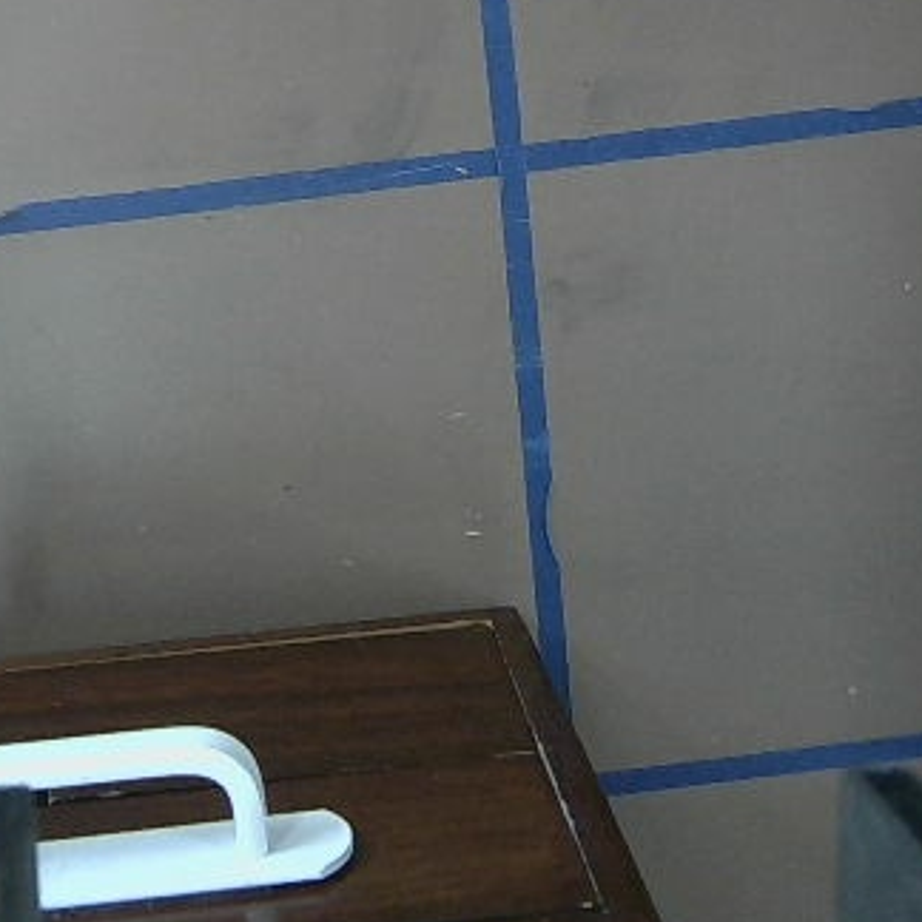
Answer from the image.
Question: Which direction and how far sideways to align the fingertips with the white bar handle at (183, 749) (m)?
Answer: That's 0.049 m left.

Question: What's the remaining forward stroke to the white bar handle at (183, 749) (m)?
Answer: The white bar handle at (183, 749) is 0.158 m ahead.

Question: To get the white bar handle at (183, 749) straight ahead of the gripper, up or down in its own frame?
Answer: In the tool frame, the vertical direction toward the white bar handle at (183, 749) is down.

